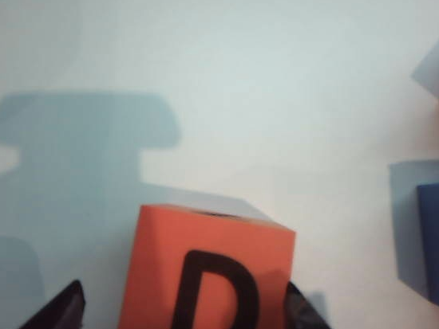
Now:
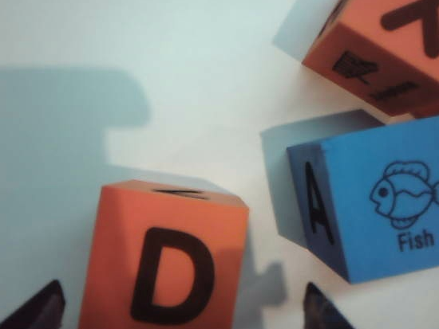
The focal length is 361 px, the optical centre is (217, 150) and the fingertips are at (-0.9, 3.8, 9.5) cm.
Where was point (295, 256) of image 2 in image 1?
[412, 305]
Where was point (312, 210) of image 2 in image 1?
out of view
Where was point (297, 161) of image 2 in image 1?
[435, 200]
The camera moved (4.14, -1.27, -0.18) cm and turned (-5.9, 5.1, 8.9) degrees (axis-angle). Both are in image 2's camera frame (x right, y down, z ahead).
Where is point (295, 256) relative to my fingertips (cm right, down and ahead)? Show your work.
In image 1: (412, 305)
Lens distortion: small
With the camera's turn undone = (412, 305) rotated by (5.9, -5.1, -8.9) degrees = (384, 230)
Shift in x = 384 - 295 = 89 px
Pixels from centre = 384 - 217 = 167 px
Depth = (focal length * move right - pixels from centre * move ahead) / shift = (361 * 4.14 - 167 * (-0.18)) / 89 = (1494.54 - (-30.06)) / 89 = 1524.6 / 89 = 17.1 cm
Right of the camera = (x - centre x) * depth / focal length = (295 - 217) * 17.1 / 361 = 3.7 cm
Down from the camera = (y - centre y) * depth / focal length = (256 - 150) * 17.1 / 361 = 5.0 cm
From the fingertips = (right, down, depth) - fingertips = (3.7, 5.0, 17.1) - (-0.9, 3.8, 9.5) = (4.6, 1.2, 7.6) cm
Is that point where the fingertips would close? no
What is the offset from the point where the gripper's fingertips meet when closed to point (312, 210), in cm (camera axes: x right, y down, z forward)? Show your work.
In image 1: out of view, so can't triangulate
Depth ≈ 14.9 cm
Right of the camera = (x - centre x) * depth / focal length = (312 - 217) * 14.9 / 361 = 3.9 cm
Down from the camera = (y - centre y) * depth / focal length = (210 - 150) * 14.9 / 361 = 2.5 cm
From the fingertips = (right, down, depth) - fingertips = (3.9, 2.5, 14.9) - (-0.9, 3.8, 9.5) = (4.8, -1.3, 5.4) cm
Is that point where the fingertips would close? no
